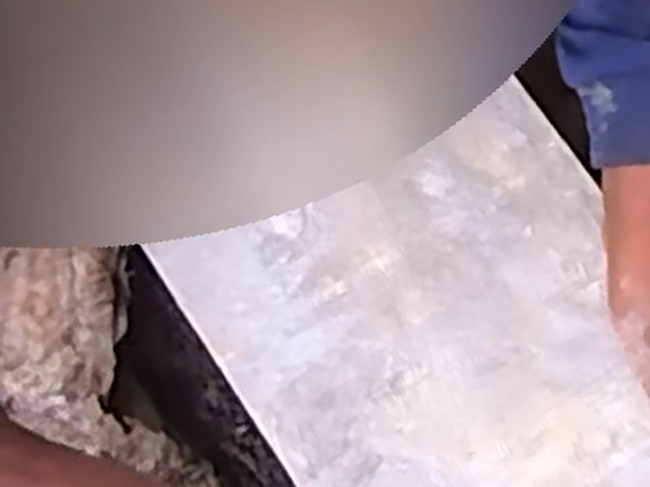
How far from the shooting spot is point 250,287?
18.00 inches

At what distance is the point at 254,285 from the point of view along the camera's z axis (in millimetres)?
457

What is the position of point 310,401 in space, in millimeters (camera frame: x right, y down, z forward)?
(-5, 67, 436)

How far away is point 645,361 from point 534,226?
0.285 ft

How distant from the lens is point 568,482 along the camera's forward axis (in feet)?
1.33

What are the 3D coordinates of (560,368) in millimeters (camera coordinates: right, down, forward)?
(99, 52, 422)

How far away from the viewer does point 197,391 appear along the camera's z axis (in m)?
0.58

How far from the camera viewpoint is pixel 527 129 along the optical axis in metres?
0.46

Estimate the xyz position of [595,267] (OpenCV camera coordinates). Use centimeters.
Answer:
(11.7, 1.0, 43.2)

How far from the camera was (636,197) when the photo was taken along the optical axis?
37.2 cm

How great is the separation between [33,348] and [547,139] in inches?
10.48

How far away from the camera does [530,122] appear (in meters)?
0.46

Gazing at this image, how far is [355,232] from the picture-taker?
0.46 meters

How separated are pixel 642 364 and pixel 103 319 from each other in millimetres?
273

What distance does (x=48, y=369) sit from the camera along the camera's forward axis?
0.53m
